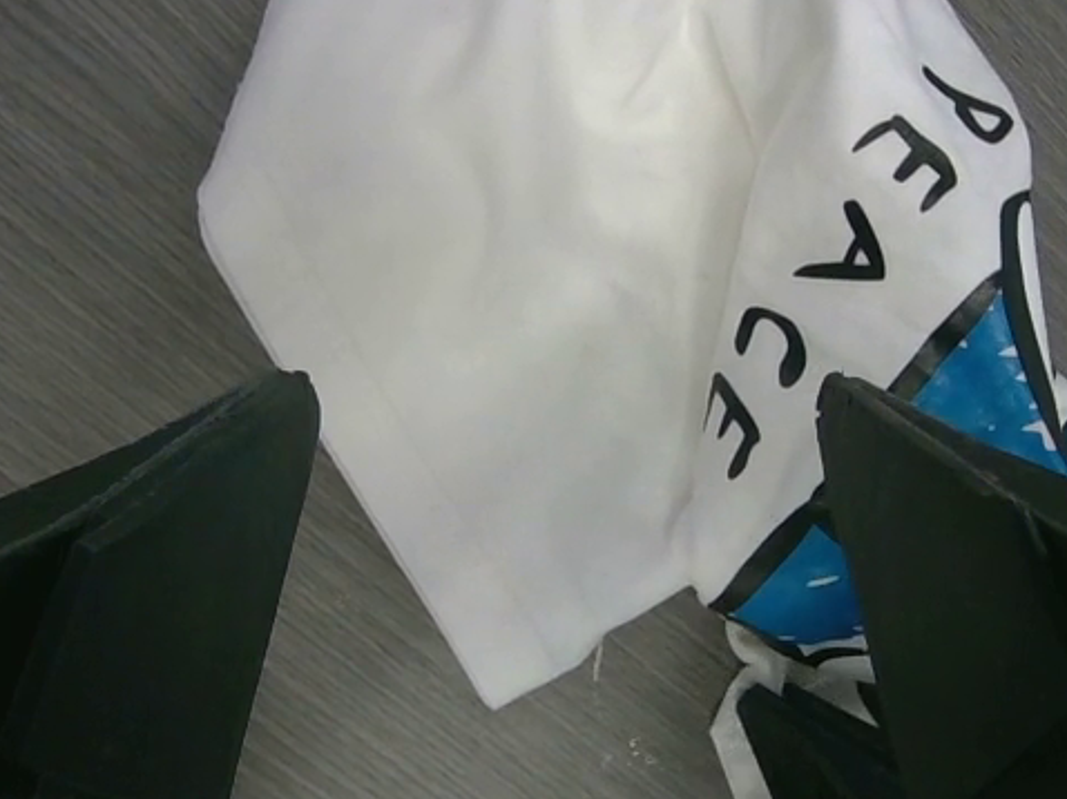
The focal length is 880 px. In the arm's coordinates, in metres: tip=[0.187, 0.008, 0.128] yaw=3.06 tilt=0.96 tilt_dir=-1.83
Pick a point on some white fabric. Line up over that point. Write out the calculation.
White fabric: pixel (554, 123)
Going straight down, the gripper lands at: (478, 380)
Offset right in the image ≈ 0.021 m
Offset up in the image ≈ 0.074 m
Image right, in the arm's axes = (cos(yaw), sin(yaw)) = (cos(3.06), sin(3.06)) = (-0.997, 0.082)
Image up, in the arm's axes = (-sin(yaw), cos(yaw)) = (-0.082, -0.997)
Move = offset right × image right + offset up × image up = 0.021 × (-0.997, 0.082) + 0.074 × (-0.082, -0.997) = (-0.027, -0.072) m
New position = tip + move = (0.187, 0.008) + (-0.027, -0.072) = (0.160, -0.064) m
Distance to move = √((-0.027)² + (-0.072)²) = 0.077 m
Lined up before moving (within 0.02 m)? 0.077 ≥ 0.02, so no
